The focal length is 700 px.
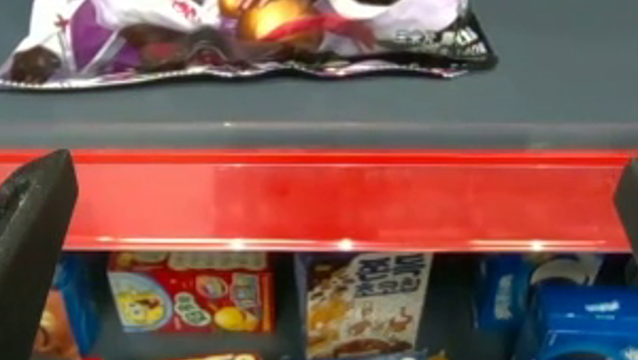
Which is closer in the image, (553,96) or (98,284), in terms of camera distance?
(553,96)

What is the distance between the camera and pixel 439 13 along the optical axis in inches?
10.41

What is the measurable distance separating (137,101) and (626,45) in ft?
0.695

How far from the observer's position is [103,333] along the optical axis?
2.034ft

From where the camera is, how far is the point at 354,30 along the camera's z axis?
26.1 cm

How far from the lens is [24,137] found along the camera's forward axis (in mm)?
257

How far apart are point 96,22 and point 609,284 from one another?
457mm

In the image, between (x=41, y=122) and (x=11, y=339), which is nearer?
(x=11, y=339)

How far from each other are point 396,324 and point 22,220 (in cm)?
51.9

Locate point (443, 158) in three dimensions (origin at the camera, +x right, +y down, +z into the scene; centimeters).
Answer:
(4.5, -0.7, 25.6)

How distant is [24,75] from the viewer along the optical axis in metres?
0.268

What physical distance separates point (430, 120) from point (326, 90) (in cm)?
4.3

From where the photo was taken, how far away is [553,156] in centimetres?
25.8

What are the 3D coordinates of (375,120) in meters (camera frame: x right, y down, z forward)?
(0.021, -0.022, 0.265)

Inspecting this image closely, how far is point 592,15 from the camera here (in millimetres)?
331

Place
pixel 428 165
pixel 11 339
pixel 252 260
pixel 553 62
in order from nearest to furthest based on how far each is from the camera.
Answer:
1. pixel 11 339
2. pixel 428 165
3. pixel 553 62
4. pixel 252 260

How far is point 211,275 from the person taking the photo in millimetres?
586

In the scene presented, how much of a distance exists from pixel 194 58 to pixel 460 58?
0.104 m

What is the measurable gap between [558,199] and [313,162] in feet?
0.304

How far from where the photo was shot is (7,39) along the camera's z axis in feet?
0.985

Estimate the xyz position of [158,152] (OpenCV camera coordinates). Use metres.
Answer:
(-0.059, -0.010, 0.255)

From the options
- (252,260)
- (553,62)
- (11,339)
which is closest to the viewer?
(11,339)

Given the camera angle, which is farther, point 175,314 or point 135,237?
point 175,314
